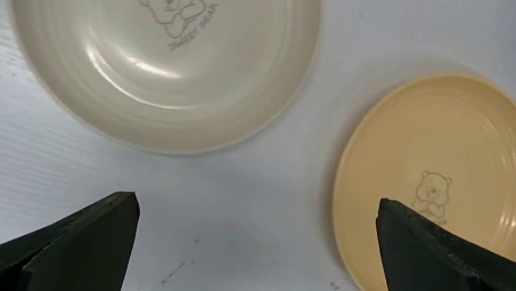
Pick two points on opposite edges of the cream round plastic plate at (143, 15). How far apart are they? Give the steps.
Physical size ≈ 20.6 cm
Edges: (13, 15), (320, 15)
Size in the image = 320 - 13 = 307 px
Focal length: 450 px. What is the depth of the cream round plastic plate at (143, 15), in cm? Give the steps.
Depth = focal length * physical size / size in the image = 450 * 20.6 / 307 = 30.2 cm
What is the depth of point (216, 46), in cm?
31.7
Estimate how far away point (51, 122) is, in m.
0.292
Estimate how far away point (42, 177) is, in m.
0.293
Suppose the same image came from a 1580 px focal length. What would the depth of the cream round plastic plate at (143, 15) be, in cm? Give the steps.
Depth = focal length * physical size / size in the image = 1580 * 20.6 / 307 = 106.0 cm
